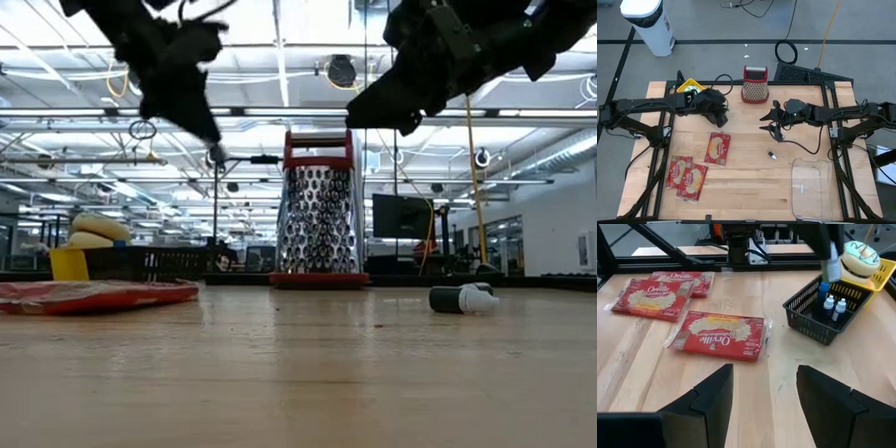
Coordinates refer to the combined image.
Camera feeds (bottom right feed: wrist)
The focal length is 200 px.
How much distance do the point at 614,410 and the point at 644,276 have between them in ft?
1.293

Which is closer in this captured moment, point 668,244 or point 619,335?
point 619,335

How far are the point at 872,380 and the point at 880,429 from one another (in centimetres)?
31.2

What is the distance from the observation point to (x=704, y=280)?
1.663ft

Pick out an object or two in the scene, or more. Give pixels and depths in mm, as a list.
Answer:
- packets [721, 335]: 361 mm

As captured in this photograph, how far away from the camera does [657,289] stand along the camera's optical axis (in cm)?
46.3

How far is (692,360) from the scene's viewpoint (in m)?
0.346

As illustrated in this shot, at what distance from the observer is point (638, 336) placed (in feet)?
1.279

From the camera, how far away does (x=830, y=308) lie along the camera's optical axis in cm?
39.5

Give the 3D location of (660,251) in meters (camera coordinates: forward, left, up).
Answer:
(0.653, 0.280, 0.277)

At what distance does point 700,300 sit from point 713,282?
8.0 cm

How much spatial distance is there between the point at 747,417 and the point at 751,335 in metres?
0.142

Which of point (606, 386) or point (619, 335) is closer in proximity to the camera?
point (606, 386)

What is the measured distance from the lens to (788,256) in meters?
0.579

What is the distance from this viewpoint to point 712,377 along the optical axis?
0.086 meters

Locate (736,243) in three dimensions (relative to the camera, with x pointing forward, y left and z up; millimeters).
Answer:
(522, 27, 240)

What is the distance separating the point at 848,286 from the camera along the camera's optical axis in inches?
16.36
